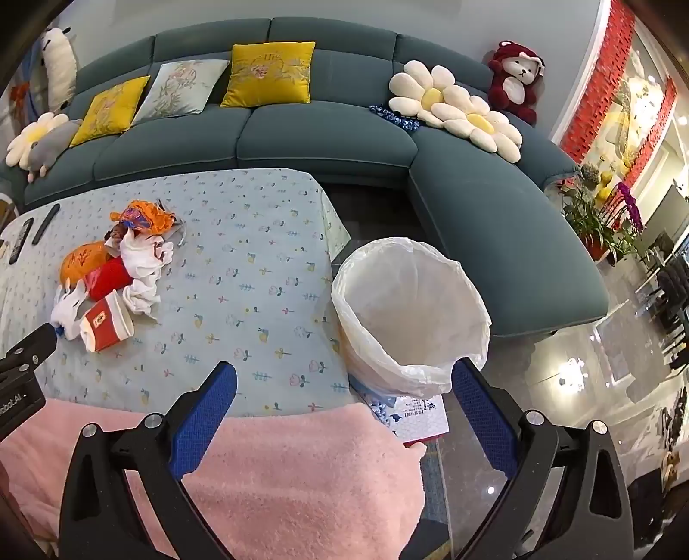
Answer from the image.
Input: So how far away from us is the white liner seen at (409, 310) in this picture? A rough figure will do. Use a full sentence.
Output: The range from the camera to the white liner seen at (409, 310) is 22in.
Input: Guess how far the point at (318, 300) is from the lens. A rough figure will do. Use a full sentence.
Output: The point at (318, 300) appears at a camera distance of 15in.
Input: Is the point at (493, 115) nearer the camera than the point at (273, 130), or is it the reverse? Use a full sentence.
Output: Comparing the point at (493, 115) with the point at (273, 130), the nearer to the camera is the point at (273, 130).
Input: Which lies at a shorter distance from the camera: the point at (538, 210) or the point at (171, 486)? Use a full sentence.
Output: When the point at (538, 210) and the point at (171, 486) are compared by distance to the camera, the closer is the point at (171, 486).
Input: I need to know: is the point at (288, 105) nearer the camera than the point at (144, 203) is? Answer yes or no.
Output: no
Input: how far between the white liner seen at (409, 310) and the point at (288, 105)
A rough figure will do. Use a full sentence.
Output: A string stretched from the white liner seen at (409, 310) to the point at (288, 105) would measure 41in.
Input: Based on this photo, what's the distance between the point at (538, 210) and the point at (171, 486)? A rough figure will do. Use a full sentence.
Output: The distance from the point at (538, 210) to the point at (171, 486) is 44in.
